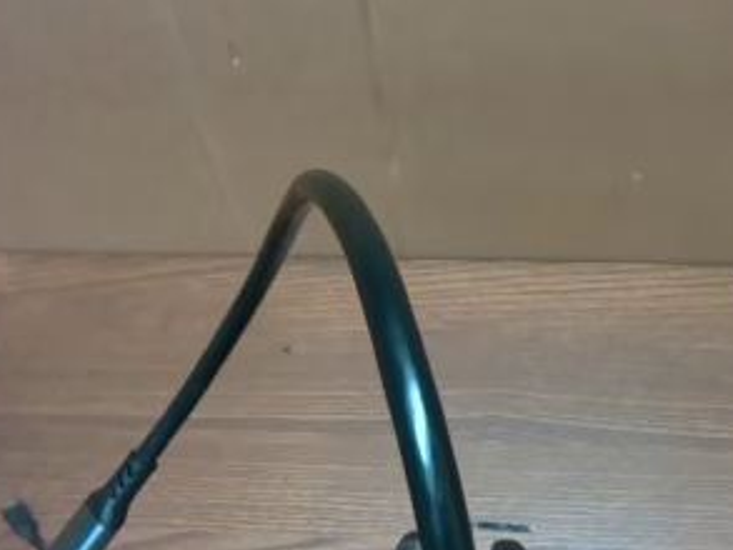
From where the camera stands, is the spot at (8, 183) or the spot at (343, 456) closer? spot at (343, 456)
I'd like the distance from the camera to the spot at (176, 171). (Unit: metres) Just the number. 0.698
Is the spot at (476, 231) located more distant from the camera compared to the spot at (186, 71)? Yes or no? yes
What distance separates the spot at (186, 71) from the spot at (476, 231), in metres? Just the number. 0.266
Check whether the distance from the camera to the spot at (384, 118) exceeds 1 m. Yes or no? no
how far away is the spot at (106, 318) from the camera in this shot
(Unit: metres) Just the number. 0.759
